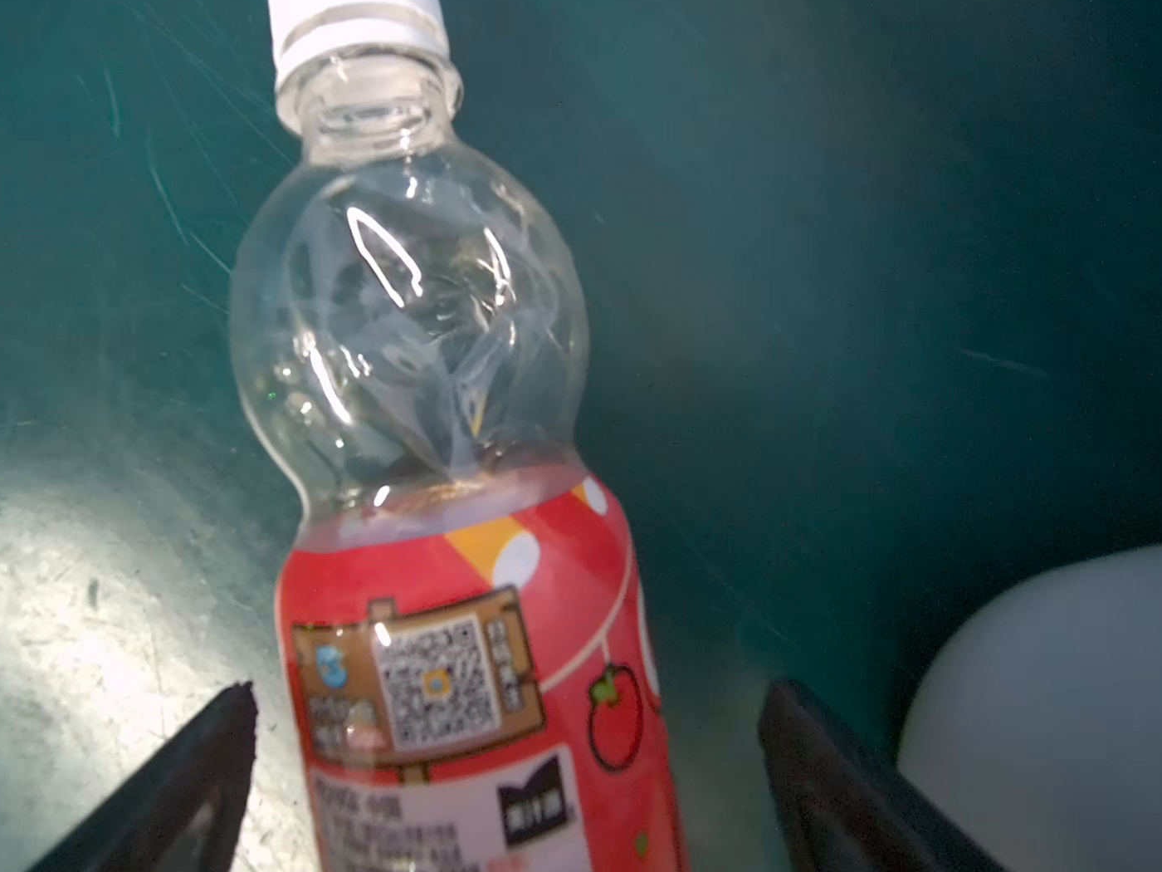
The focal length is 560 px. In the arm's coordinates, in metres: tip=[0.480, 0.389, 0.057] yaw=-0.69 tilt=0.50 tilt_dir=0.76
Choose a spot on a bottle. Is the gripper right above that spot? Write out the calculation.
Bottle: pixel (456, 590)
Where the gripper would land: (495, 711)
Error right in the picture ≈ -0.006 m
Error up in the picture ≈ 0.026 m
Picture right, in the arm's axes = (cos(yaw), sin(yaw)) = (cos(-0.69), sin(-0.69)) = (0.771, -0.637)
Picture up, in the arm's axes = (-sin(yaw), cos(yaw)) = (0.637, 0.771)
Move = error right × picture right + error up × picture up = -0.006 × (0.771, -0.637) + 0.026 × (0.637, 0.771) = (0.012, 0.024) m
New position = tip + move = (0.480, 0.389) + (0.012, 0.024) = (0.492, 0.413) m
Distance to move = √(0.012² + 0.024²) = 0.027 m
Lined up (within 0.02 m)? 0.027 ≥ 0.02, so no
